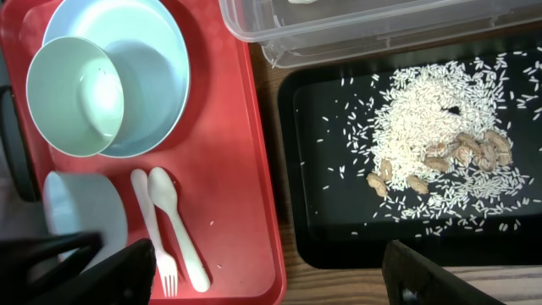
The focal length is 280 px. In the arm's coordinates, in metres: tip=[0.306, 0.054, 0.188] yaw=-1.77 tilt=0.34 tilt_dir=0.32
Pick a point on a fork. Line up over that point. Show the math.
Fork: pixel (166, 263)
Going straight down, the gripper lands at: (302, 161)
Error right in the picture ≈ -0.163 m
Error up in the picture ≈ -0.133 m
Picture right, in the arm's axes = (cos(yaw), sin(yaw)) = (cos(-1.77), sin(-1.77)) = (-0.198, -0.980)
Picture up, in the arm's axes = (-sin(yaw), cos(yaw)) = (0.980, -0.198)
Move = error right × picture right + error up × picture up = -0.163 × (-0.198, -0.980) + (-0.133) × (0.980, -0.198) = (-0.098, 0.186) m
New position = tip + move = (0.306, 0.054) + (-0.098, 0.186) = (0.208, 0.240) m
Distance to move = √((-0.098)² + 0.186²) = 0.210 m
Lined up before moving (within 0.02 m)? 0.210 ≥ 0.02, so no
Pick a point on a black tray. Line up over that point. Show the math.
Black tray: pixel (332, 214)
Going straight down, the gripper lands at: (302, 161)
Error right in the picture ≈ 0.033 m
Error up in the picture ≈ -0.056 m
Picture right, in the arm's axes = (cos(yaw), sin(yaw)) = (cos(-1.77), sin(-1.77)) = (-0.198, -0.980)
Picture up, in the arm's axes = (-sin(yaw), cos(yaw)) = (0.980, -0.198)
Move = error right × picture right + error up × picture up = 0.033 × (-0.198, -0.980) + (-0.056) × (0.980, -0.198) = (-0.061, -0.021) m
New position = tip + move = (0.306, 0.054) + (-0.061, -0.021) = (0.245, 0.033) m
Distance to move = √((-0.061)² + (-0.021)²) = 0.065 m
Lined up before moving (within 0.02 m)? 0.065 ≥ 0.02, so no
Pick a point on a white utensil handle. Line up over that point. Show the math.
White utensil handle: pixel (198, 276)
Going straight down, the gripper lands at: (302, 161)
Error right in the picture ≈ -0.119 m
Error up in the picture ≈ -0.142 m
Picture right, in the arm's axes = (cos(yaw), sin(yaw)) = (cos(-1.77), sin(-1.77)) = (-0.198, -0.980)
Picture up, in the arm's axes = (-sin(yaw), cos(yaw)) = (0.980, -0.198)
Move = error right × picture right + error up × picture up = -0.119 × (-0.198, -0.980) + (-0.142) × (0.980, -0.198) = (-0.116, 0.145) m
New position = tip + move = (0.306, 0.054) + (-0.116, 0.145) = (0.190, 0.199) m
Distance to move = √((-0.116)² + 0.145²) = 0.186 m
Lined up before moving (within 0.02 m)? 0.186 ≥ 0.02, so no
